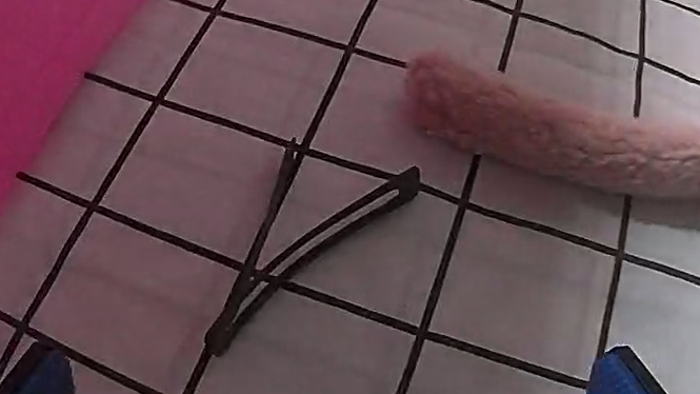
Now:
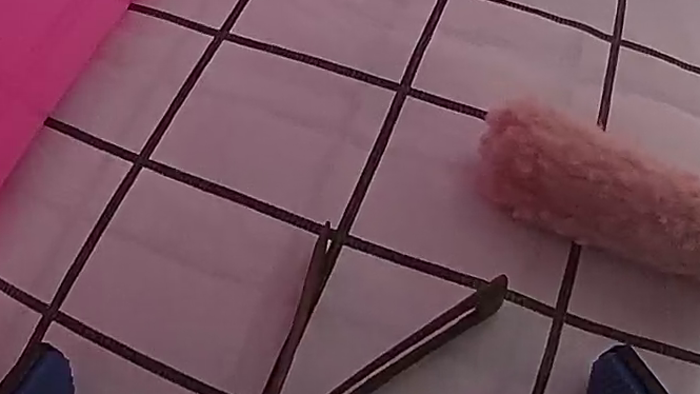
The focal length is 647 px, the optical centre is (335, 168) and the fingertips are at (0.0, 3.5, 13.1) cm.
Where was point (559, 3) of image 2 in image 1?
out of view
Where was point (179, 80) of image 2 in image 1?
[184, 44]
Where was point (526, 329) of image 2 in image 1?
[437, 211]
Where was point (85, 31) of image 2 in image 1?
[110, 10]
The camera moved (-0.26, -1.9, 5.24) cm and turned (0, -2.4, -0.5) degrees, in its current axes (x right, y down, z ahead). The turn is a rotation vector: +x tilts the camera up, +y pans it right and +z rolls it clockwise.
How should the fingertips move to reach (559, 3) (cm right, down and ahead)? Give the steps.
Match in image 1: out of view, so can't triangulate
Depth: about 16.4 cm
Right of the camera: about 6.1 cm
Down from the camera: about -4.5 cm
From the fingertips = (right, down, depth) - fingertips = (6.1, -4.5, 16.4) - (0.0, 3.5, 13.1) = (6.1, -8.0, 3.3) cm
Would the fingertips close on that exact spot? no
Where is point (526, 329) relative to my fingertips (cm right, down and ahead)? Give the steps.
Match in image 1: (437, 211)
Lens distortion: small
With the camera's turn undone = (437, 211) rotated by (0, 2.4, 0.5) degrees = (465, 212)
Parallax in y = 212 - 329 = -117 px
Pixels from centre = 212 - 168 = 44 px
Depth = (focal length * move down - pixels from centre * move ahead) / parallax = (647 * (-1.9) - 44 * 5.24) / (-117) = (-1229.3 - 230.56) / (-117) = -1459.86 / (-117) = 12.5 cm
Right of the camera: about 3.9 cm
Down from the camera: about 3.3 cm
From the fingertips = (right, down, depth) - fingertips = (3.9, 3.3, 12.5) - (0.0, 3.5, 13.1) = (3.9, -0.2, -0.6) cm
Would the fingertips close on that exact spot? maybe
